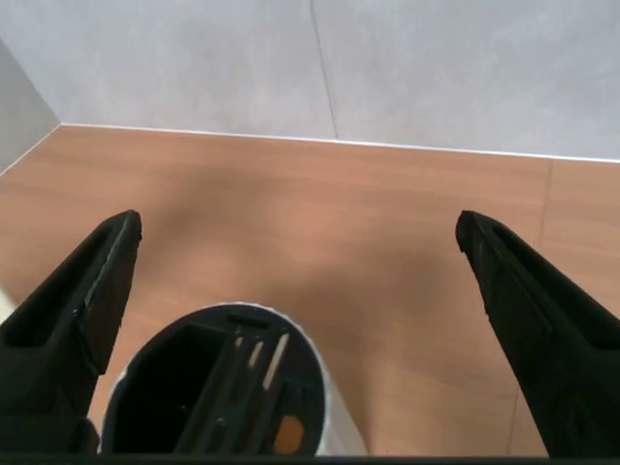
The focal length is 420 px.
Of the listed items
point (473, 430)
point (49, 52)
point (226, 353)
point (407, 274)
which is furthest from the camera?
point (49, 52)

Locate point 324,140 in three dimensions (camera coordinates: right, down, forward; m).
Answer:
(0.022, -0.155, 0.710)

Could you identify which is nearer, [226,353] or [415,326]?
[226,353]

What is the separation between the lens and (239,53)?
2.098 ft

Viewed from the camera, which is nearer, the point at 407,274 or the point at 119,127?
the point at 407,274

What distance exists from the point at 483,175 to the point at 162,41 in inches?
21.52

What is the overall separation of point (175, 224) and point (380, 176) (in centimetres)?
34.4

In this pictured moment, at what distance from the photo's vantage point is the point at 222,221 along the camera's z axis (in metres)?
0.673

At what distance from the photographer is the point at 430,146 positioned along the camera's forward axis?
638 mm

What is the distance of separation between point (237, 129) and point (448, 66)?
39.0 cm

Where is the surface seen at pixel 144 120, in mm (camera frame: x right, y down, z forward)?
(-357, -240, 873)

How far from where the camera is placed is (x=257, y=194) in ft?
2.289

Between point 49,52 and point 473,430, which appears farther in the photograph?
point 49,52

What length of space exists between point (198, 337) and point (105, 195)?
0.628m

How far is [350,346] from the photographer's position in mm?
478

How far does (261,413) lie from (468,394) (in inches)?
10.12

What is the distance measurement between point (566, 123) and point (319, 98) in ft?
1.061

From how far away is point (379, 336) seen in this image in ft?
1.576

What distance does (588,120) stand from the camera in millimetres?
526

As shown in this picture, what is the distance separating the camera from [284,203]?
0.668 meters

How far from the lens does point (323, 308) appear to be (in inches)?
20.53

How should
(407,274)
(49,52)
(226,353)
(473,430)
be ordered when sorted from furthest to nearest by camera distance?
(49,52) → (407,274) → (473,430) → (226,353)

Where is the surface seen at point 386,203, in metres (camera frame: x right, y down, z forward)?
(0.107, -0.042, 0.615)
